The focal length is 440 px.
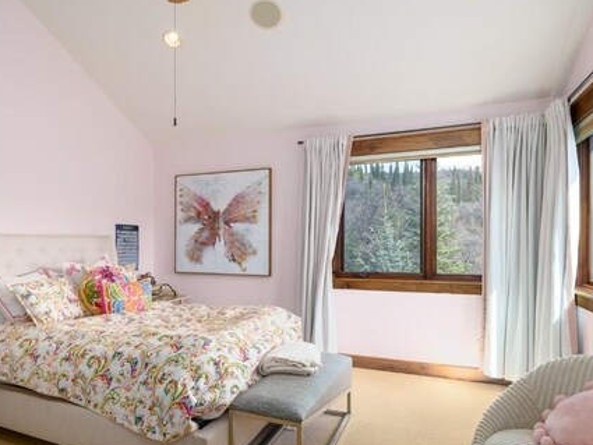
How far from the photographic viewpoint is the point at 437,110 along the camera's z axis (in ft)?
13.5

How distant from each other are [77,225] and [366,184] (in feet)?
9.18

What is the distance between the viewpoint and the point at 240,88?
4082 millimetres

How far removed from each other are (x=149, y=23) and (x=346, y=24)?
61.6 inches

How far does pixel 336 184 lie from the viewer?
4220 mm

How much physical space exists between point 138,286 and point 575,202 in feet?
10.8

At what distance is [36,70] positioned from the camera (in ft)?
11.5

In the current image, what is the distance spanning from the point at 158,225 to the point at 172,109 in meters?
1.34

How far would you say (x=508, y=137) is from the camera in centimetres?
382

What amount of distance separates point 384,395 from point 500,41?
277 centimetres

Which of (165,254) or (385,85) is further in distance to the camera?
(165,254)

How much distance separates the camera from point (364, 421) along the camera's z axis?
9.89 feet

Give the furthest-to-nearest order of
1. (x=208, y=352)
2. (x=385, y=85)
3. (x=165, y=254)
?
1. (x=165, y=254)
2. (x=385, y=85)
3. (x=208, y=352)

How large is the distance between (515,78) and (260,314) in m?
2.71

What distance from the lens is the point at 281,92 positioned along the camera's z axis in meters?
4.08

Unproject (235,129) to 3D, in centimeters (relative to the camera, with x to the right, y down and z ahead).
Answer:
(-66, -98, 460)

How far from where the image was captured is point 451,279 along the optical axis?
4.15m

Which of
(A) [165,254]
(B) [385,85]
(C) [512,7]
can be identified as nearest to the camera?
(C) [512,7]

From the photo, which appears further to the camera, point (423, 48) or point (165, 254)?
point (165, 254)

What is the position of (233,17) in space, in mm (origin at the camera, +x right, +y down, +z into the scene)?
(-500, -1585, 3415)

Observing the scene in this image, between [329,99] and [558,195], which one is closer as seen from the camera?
[558,195]

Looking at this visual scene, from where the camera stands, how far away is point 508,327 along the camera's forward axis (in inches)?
148

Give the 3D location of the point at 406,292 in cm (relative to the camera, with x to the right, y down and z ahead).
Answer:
(99, 65, 419)
